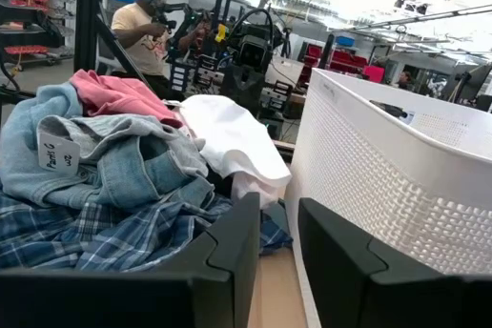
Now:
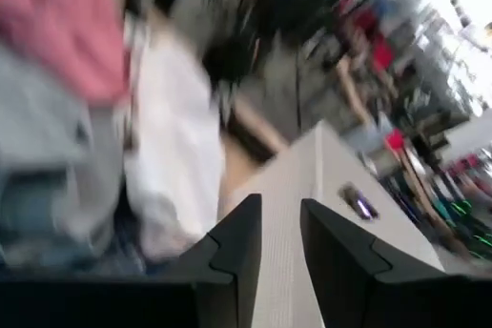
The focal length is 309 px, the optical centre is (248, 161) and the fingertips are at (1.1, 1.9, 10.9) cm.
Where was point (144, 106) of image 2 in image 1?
[193, 125]
